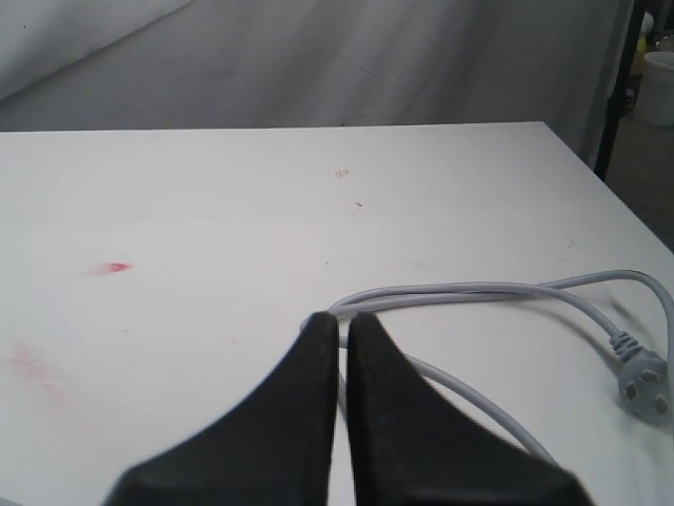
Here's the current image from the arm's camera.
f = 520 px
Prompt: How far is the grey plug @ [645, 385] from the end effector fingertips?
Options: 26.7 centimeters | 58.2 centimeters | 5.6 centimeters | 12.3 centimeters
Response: 26.7 centimeters

